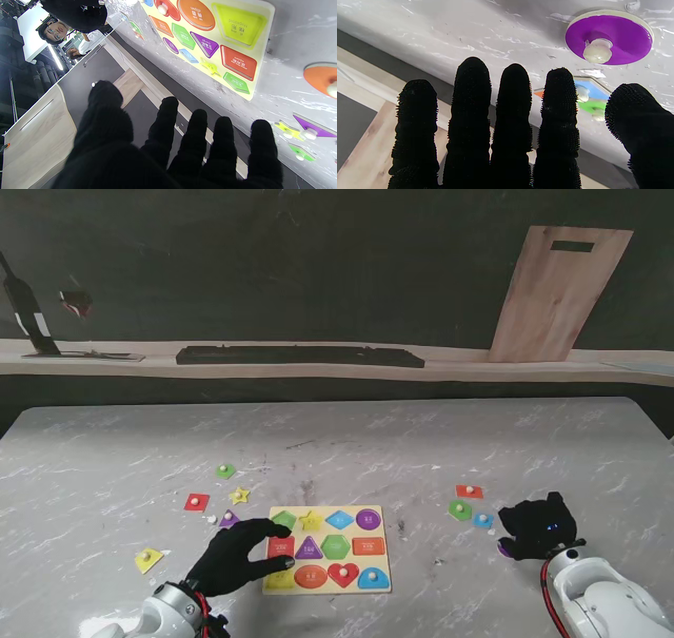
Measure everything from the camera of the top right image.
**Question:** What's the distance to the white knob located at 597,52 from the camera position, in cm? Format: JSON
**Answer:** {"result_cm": 10}

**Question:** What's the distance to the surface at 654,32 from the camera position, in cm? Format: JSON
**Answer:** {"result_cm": 8}

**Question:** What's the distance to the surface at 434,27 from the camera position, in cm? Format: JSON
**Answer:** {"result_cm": 19}

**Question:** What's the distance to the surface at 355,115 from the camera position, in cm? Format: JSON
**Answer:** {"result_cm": 45}

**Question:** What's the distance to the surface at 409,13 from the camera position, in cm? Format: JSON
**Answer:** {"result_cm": 18}

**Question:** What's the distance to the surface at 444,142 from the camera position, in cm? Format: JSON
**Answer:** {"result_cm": 48}

